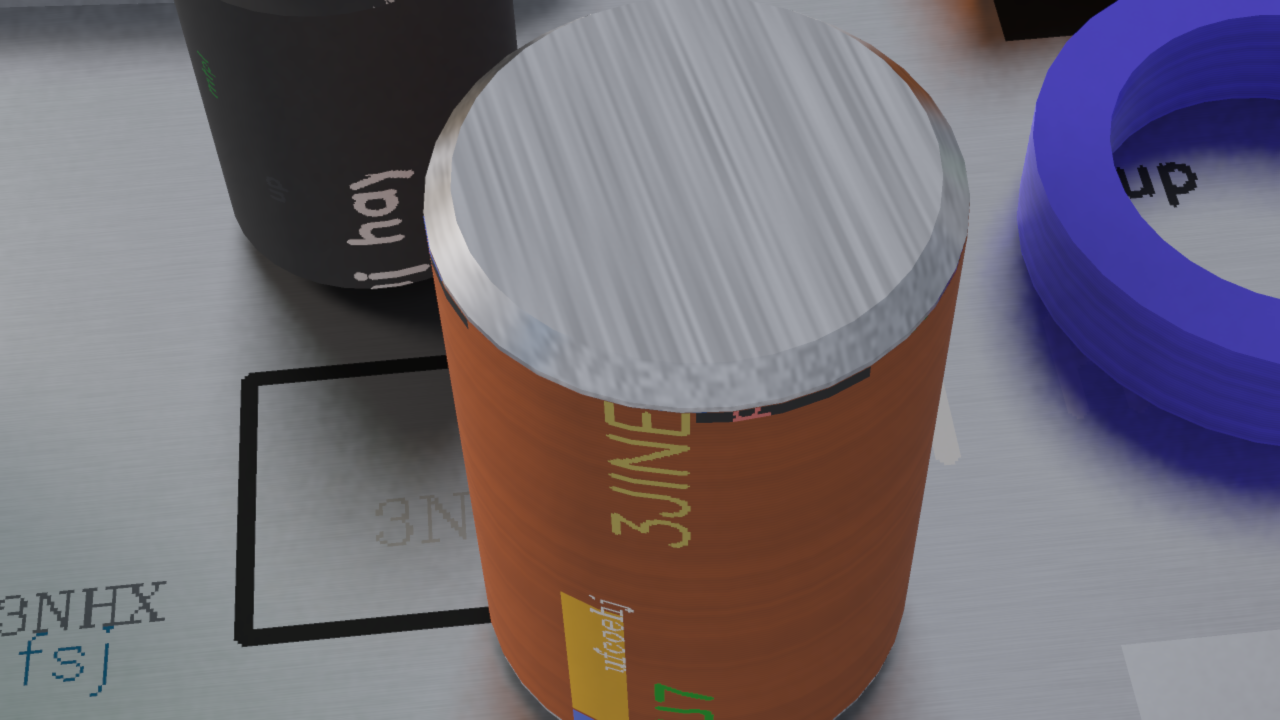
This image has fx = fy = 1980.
For the log: distance between pixel (725, 167) and the can at (696, 353) (centimetres)? A rough figure will do. Reply in plain English.
Answer:
The can at (696, 353) lies at a distance from pixel (725, 167) of about 3 cm.
Pixel (316, 563) is how far from the camera (centimetres)? A rough figure will do. Reply in plain English.
Answer:
Measured from the camera, pixel (316, 563) is 36 cm away.
Pixel (10, 95) and the can at (696, 353): which of them is farther from the lens? Reply in plain English.
Answer:
Of pixel (10, 95) and the can at (696, 353), the one sitting further away is pixel (10, 95).
Camera distance of pixel (559, 391) (centimetres)? A rough figure will do. Reply in plain English.
Answer:
Pixel (559, 391) has a depth from the camera of 25 cm.
What depth would a depth sensor at the camera report for pixel (482, 58) (centimetres)? A rough figure will do. Reply in plain English.
Answer:
The range from the camera to pixel (482, 58) is 36 cm.
Of pixel (1264, 706) and pixel (647, 446), which one is farther from the camera? Reply in plain English.
Answer:
Seen from the camera, of pixel (647, 446) and pixel (1264, 706) the further one is pixel (1264, 706).
If I'm looking through this camera, how far away is pixel (725, 167) (centimetres)? A rough figure will do. Reply in plain English.
Answer:
The z-distance from the camera to pixel (725, 167) is 27 cm.
Pixel (559, 391) is how far from pixel (316, 563) (centimetres)? A rough figure will do. Reply in plain English.
Answer:
The straight-line distance between pixel (316, 563) and pixel (559, 391) is 12 cm.
